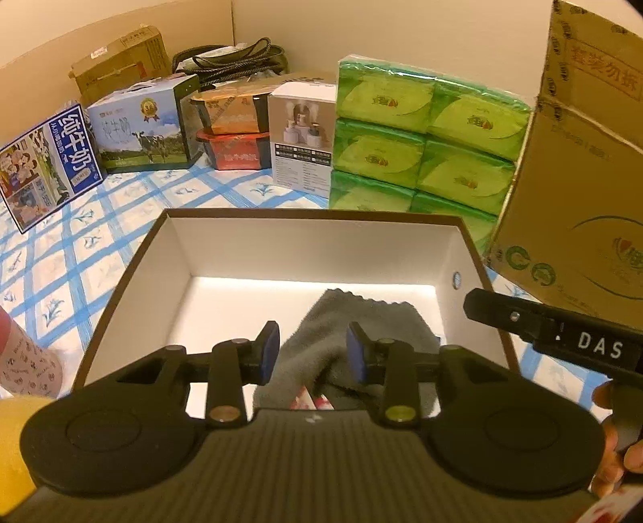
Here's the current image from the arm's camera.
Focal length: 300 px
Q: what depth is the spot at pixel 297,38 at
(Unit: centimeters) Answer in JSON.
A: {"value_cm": 106.2}
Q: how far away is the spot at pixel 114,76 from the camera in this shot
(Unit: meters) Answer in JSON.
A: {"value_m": 0.798}
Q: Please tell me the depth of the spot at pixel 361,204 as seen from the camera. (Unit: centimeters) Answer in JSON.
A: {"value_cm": 46.2}
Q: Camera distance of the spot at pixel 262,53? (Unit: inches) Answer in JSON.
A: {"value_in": 42.3}
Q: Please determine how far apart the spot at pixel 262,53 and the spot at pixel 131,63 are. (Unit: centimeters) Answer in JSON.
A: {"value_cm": 57.4}
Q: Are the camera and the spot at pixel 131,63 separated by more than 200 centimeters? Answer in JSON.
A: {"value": false}
